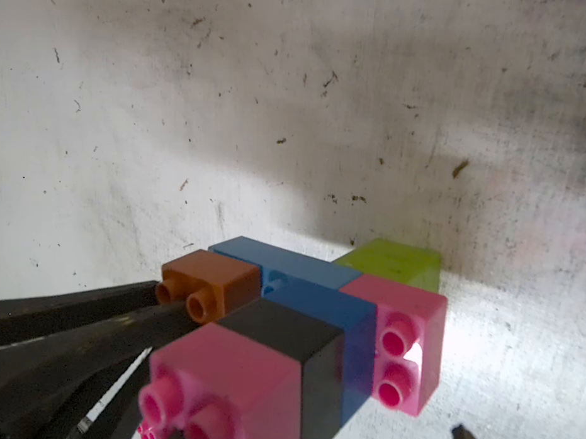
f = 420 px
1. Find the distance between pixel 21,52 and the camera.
0.351 m
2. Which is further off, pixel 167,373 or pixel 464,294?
pixel 464,294
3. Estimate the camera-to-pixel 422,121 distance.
0.165 m
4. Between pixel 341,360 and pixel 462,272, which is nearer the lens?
pixel 341,360
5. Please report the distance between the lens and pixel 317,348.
0.112 m
